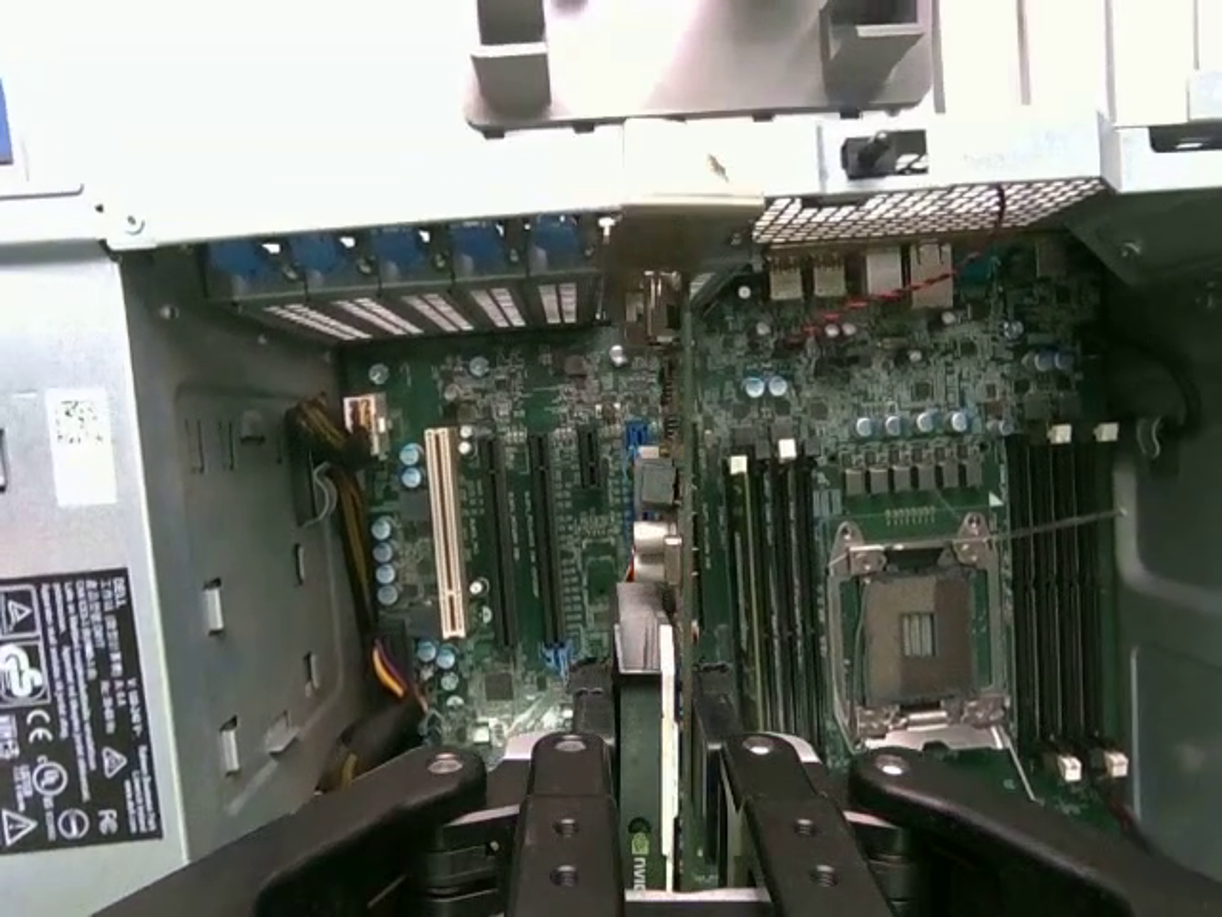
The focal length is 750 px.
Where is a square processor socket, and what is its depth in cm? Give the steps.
Pixel: (919, 616)
Endpoints: (916, 576), (921, 704)
Span in the image = √((921 - 916)² + (704 - 576)²) = 128 px
Real span ≈ 5.7 cm
Distance from the camera = focal length × real span / span in the image = 750 × 5.7 / 128 = 33.4 cm
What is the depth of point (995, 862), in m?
0.086
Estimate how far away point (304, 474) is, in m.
0.269
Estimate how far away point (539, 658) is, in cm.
32.2
